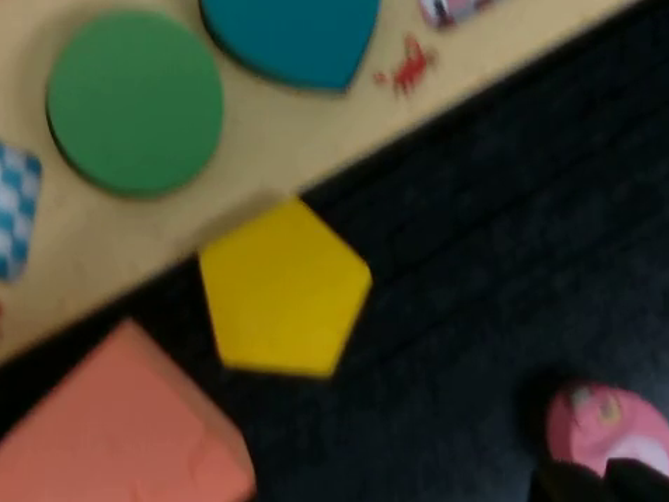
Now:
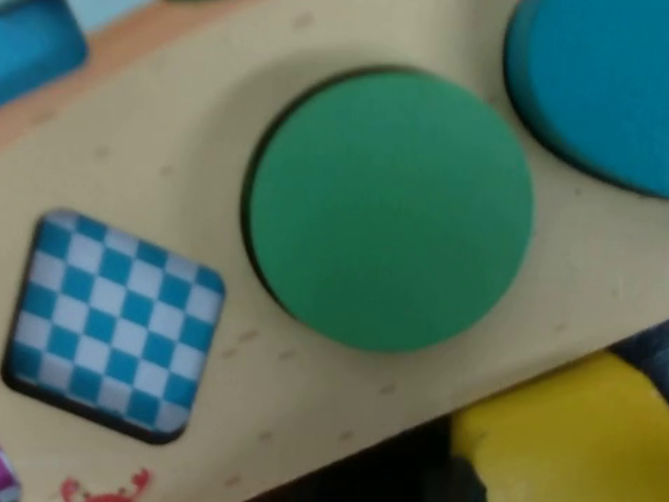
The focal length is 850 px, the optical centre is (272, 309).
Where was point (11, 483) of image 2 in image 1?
out of view
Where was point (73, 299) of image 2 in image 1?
out of view
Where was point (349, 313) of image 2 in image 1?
[120, 175]
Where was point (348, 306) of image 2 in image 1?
[118, 170]
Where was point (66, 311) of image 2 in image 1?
out of view
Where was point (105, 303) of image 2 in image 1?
out of view
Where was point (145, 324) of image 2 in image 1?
out of view
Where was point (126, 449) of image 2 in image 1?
out of view
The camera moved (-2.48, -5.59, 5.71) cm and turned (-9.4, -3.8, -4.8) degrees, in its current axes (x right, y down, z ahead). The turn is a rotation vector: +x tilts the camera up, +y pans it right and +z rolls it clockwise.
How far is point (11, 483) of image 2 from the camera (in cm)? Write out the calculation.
Same point in image 1: out of view, so can't triangulate
Depth ≈ 11.8 cm
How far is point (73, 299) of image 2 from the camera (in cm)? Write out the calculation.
Same point in image 1: out of view, so can't triangulate
Depth ≈ 11.2 cm
